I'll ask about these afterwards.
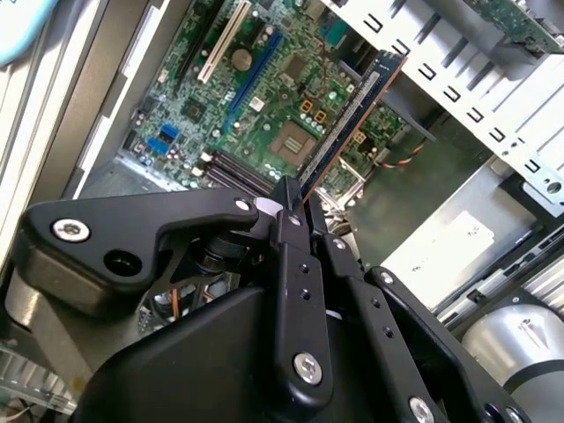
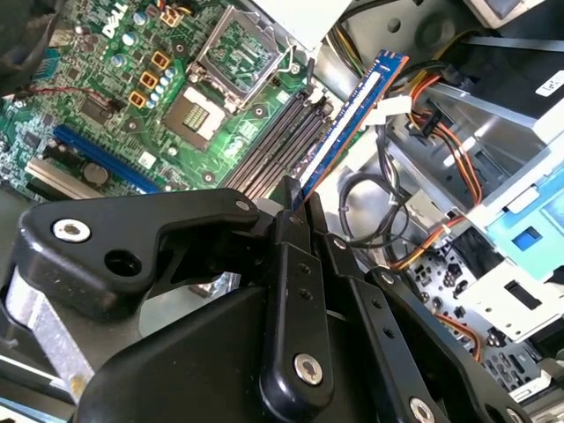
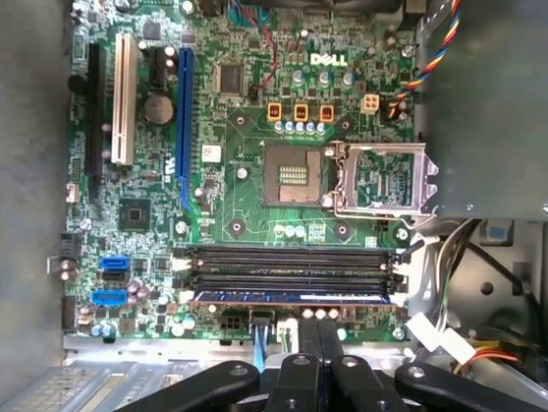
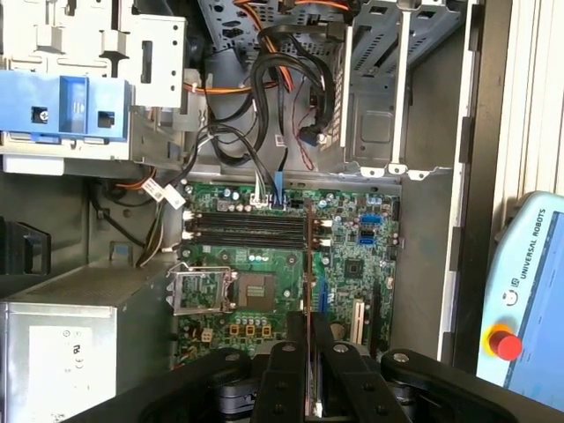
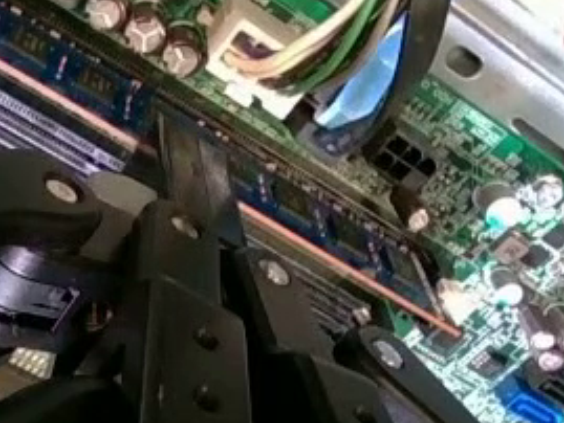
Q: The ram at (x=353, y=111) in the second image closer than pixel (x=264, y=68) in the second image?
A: Yes
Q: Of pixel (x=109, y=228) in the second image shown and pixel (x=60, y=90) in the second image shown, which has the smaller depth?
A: It looks like pixel (x=109, y=228) in the second image shown is nearer.
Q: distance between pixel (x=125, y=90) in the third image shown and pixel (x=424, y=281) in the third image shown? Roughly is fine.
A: Best guess: 0.25m.
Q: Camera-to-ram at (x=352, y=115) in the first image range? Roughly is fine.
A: Its depth is about 0.14m.
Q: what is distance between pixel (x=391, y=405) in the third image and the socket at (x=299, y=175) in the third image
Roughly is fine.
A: Close to 0.20m.
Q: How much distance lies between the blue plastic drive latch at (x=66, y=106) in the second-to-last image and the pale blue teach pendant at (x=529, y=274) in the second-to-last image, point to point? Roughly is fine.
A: Just about 0.47m.
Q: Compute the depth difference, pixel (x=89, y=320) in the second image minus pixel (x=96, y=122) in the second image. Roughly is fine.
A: -0.22m, approximately.
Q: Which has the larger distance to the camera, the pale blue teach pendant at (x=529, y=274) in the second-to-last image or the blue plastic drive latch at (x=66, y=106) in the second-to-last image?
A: I think the pale blue teach pendant.
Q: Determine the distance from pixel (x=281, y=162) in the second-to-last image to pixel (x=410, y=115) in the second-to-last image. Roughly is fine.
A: Roughly 0.15m in a straight line.
